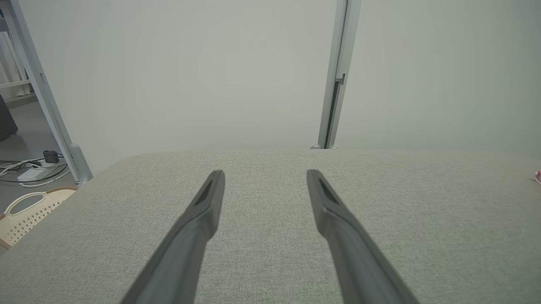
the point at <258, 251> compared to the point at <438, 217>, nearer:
The point at <258, 251>
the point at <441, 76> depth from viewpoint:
68.8 cm
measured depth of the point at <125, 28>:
62.1 cm
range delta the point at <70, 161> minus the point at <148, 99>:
11.3 cm
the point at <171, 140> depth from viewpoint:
80.8 cm
